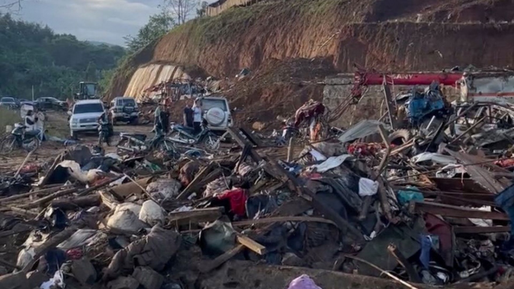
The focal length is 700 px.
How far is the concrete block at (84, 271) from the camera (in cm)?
720.7
